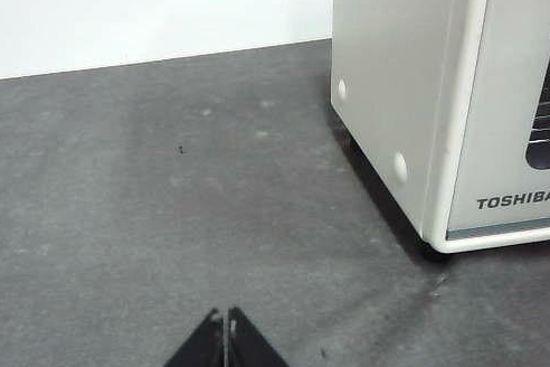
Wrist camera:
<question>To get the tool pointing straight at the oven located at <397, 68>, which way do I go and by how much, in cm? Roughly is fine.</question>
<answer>9 cm to the right / 4 cm up</answer>
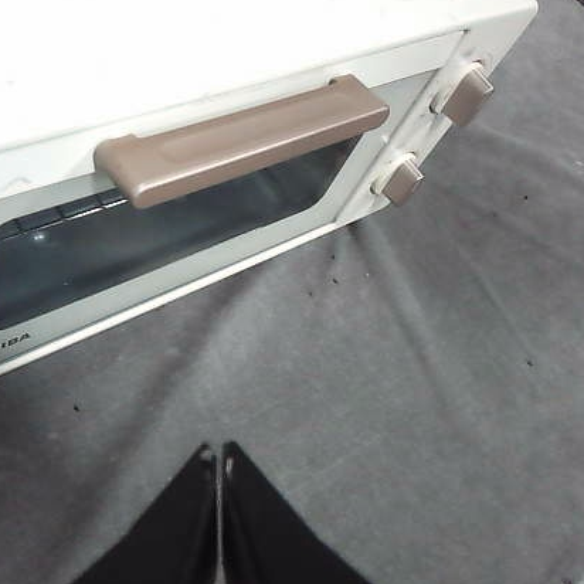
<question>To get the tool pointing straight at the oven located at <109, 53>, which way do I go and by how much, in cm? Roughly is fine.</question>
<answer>4 cm to the left / 8 cm up</answer>
